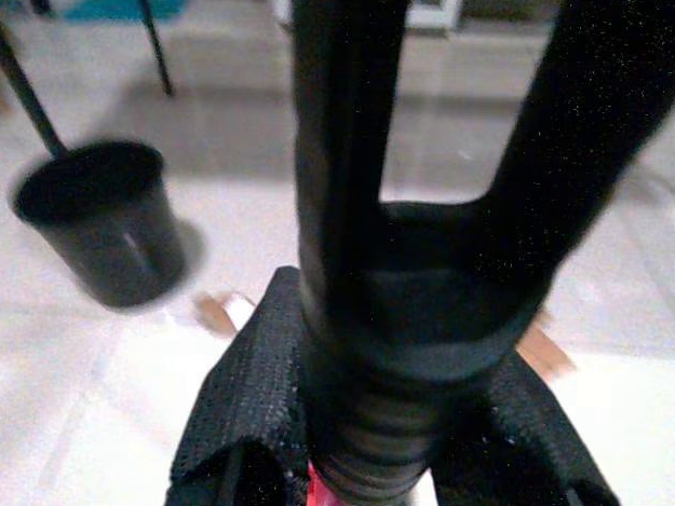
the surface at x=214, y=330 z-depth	82.3 centimeters
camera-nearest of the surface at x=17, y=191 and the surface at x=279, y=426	the surface at x=279, y=426
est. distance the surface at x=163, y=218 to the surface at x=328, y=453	80.2 centimeters
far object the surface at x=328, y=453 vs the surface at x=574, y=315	the surface at x=574, y=315
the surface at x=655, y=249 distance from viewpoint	94.5 centimeters
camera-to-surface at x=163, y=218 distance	79.9 centimeters
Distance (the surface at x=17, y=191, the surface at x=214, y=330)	41.9 centimeters
